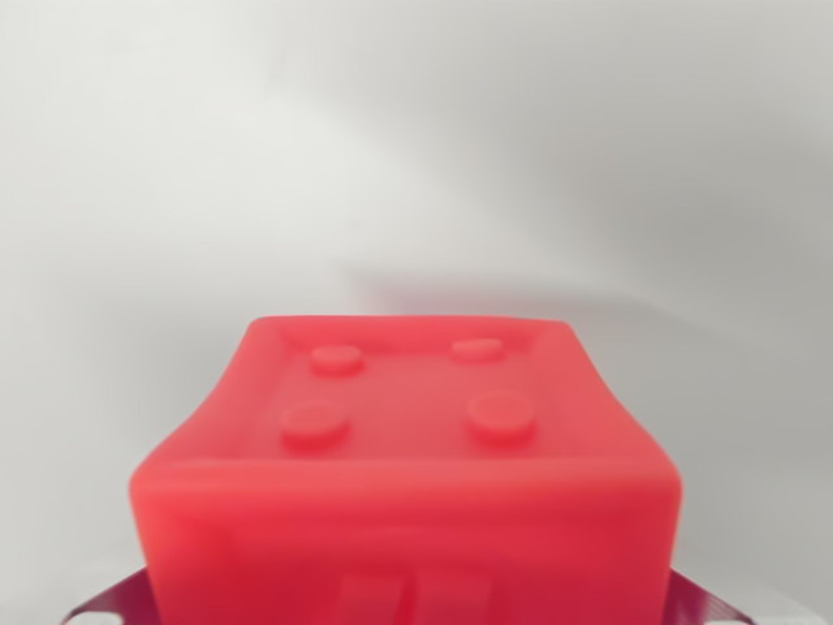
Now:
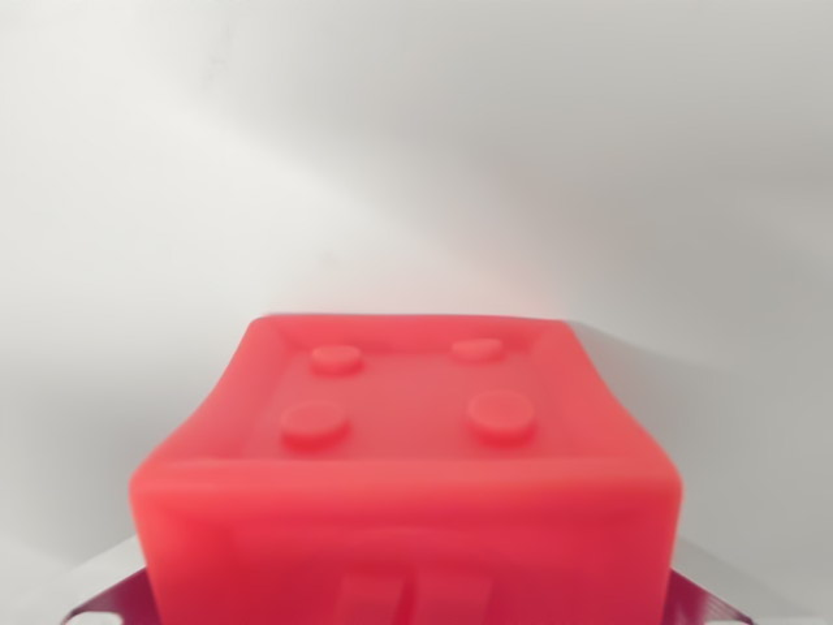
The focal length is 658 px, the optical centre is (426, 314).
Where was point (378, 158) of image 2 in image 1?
[391, 147]
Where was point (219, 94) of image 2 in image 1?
[274, 99]
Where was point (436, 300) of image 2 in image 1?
[434, 255]
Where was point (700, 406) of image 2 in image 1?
[636, 338]
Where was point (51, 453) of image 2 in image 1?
[138, 374]
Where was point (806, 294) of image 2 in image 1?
[713, 251]
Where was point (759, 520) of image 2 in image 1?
[684, 428]
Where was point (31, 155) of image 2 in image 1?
[133, 144]
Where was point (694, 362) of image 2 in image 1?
[630, 303]
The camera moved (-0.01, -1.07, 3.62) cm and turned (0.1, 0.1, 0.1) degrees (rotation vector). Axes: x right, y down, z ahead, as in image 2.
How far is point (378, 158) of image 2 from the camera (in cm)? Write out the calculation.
Match in image 1: (391, 147)
Lens distortion: small
With the camera's turn undone = (391, 147) rotated by (-0.1, -0.1, -0.1) degrees = (390, 148)
Disparity in x = 390 - 378 = 12 px
Pixels from centre = 390 - 426 = -36 px
Depth = (focal length · move right - pixels from centre · move ahead) / disparity = (658 · (-0.01) - (-36) · 3.62) / 12 = (-6.58 - (-130.32)) / 12 = 123.74 / 12 = 10.3 cm
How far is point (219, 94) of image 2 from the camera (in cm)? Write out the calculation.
Match in image 1: (274, 99)
Lens distortion: small
With the camera's turn undone = (274, 99) rotated by (-0.1, -0.1, -0.1) degrees = (273, 100)
Disparity in x = 273 - 219 = 54 px
Pixels from centre = 273 - 426 = -153 px
Depth = (focal length · move right - pixels from centre · move ahead) / disparity = (658 · (-0.01) - (-153) · 3.62) / 54 = (-6.58 - (-553.86)) / 54 = 547.28 / 54 = 10.1 cm
